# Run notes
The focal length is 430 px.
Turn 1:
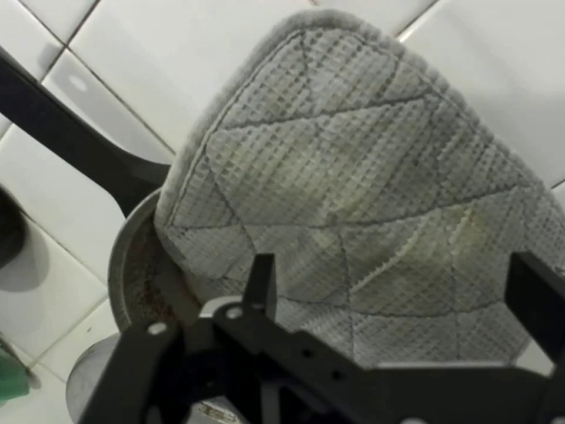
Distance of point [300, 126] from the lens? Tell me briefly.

Point [300, 126] appears at a camera distance of 0.171 meters.

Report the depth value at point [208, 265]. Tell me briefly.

The photo places point [208, 265] at a depth of 0.216 meters.

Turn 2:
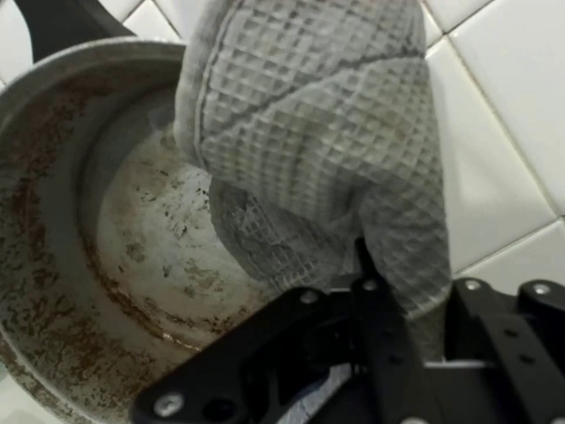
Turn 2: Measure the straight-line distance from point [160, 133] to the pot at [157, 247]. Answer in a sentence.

The Euclidean distance from point [160, 133] to the pot at [157, 247] measures 0.056 meters.

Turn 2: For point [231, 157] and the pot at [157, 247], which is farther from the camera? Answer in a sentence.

Of the two, point [231, 157] and the pot at [157, 247], the farther is the pot at [157, 247].

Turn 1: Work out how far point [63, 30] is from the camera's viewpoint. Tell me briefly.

Point [63, 30] lies at roughly 0.232 meters from the camera.

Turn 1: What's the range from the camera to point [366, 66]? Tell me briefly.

Looking through the camera, point [366, 66] is about 0.171 meters away.

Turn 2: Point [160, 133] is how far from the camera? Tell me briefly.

Point [160, 133] appears at a camera distance of 0.194 meters.

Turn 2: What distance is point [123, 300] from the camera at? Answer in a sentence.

Relative to the camera, point [123, 300] sits at a depth of 0.223 meters.

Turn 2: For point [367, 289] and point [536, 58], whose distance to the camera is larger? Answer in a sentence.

Measured from the camera, the farther of point [367, 289] and point [536, 58] is point [536, 58].

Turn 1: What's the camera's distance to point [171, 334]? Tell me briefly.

The photo places point [171, 334] at a depth of 0.107 meters.

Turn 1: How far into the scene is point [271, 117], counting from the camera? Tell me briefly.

Looking through the camera, point [271, 117] is about 0.170 meters away.

